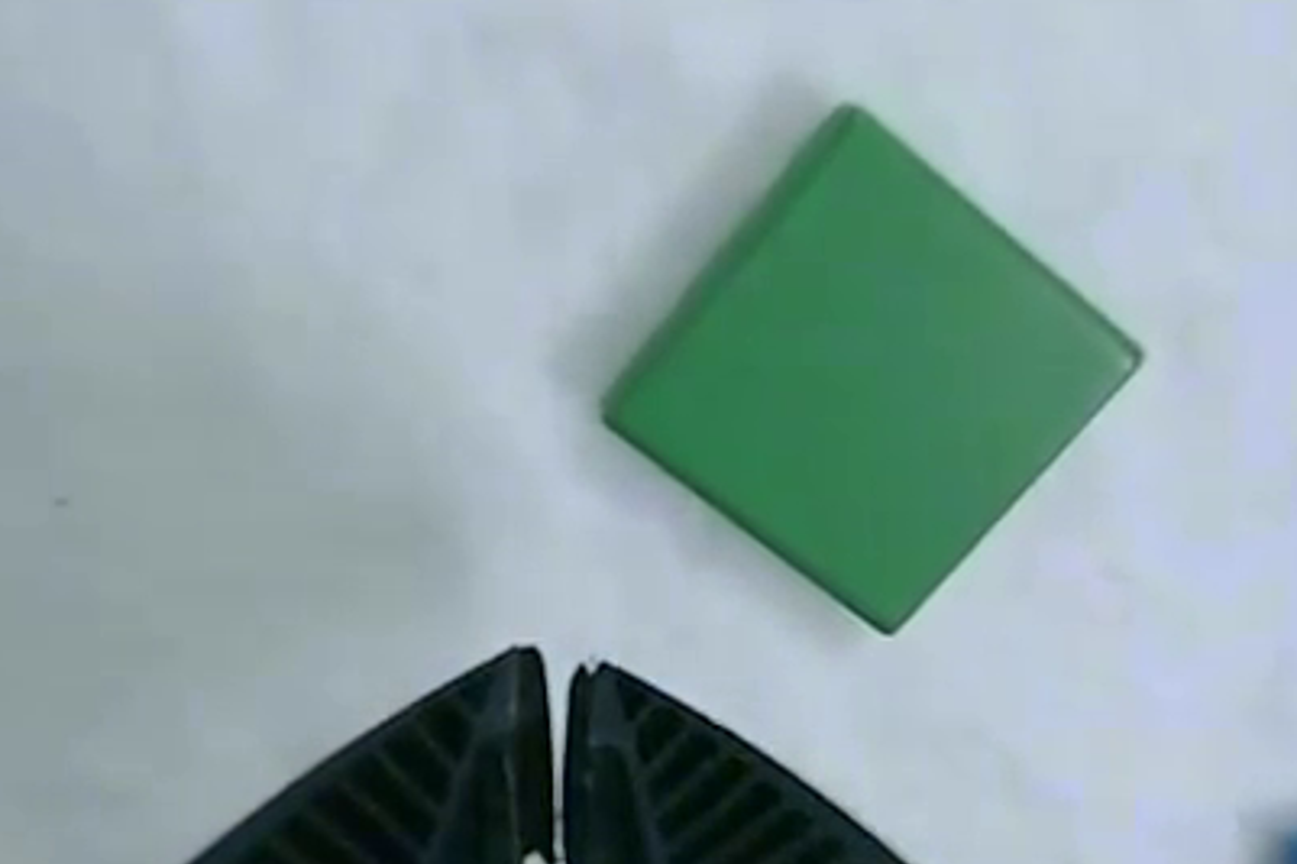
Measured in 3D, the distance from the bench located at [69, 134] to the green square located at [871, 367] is 7.9 cm.
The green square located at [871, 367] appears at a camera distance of 13.5 cm.
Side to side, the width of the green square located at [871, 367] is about 3.6 cm.
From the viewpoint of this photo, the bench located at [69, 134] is 13.9 cm away.
